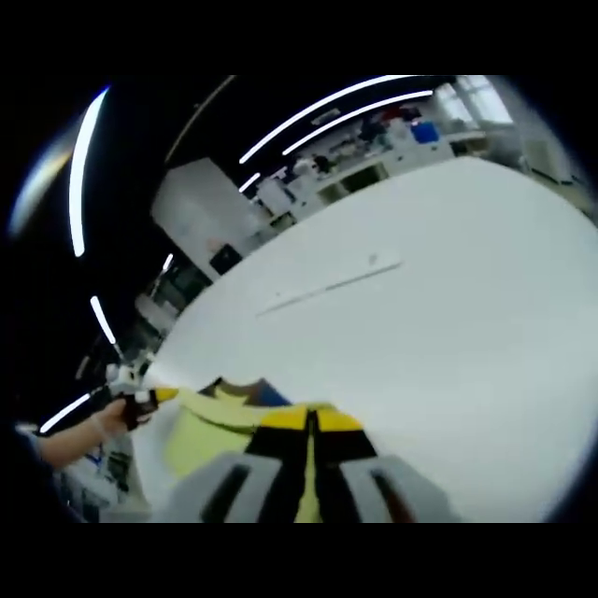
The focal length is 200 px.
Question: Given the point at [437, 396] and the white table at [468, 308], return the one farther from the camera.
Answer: the white table at [468, 308]

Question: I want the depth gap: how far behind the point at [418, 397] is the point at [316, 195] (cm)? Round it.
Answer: 172 centimetres

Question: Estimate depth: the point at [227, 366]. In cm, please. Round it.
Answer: 34 centimetres

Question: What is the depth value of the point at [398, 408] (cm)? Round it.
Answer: 13 centimetres

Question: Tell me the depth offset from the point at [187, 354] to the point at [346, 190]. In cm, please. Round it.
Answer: 199 centimetres

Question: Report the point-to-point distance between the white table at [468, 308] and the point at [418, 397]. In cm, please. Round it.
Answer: 10 centimetres

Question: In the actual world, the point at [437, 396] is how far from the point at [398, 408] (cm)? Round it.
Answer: 3 centimetres

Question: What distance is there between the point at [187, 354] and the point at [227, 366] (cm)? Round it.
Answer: 37 centimetres

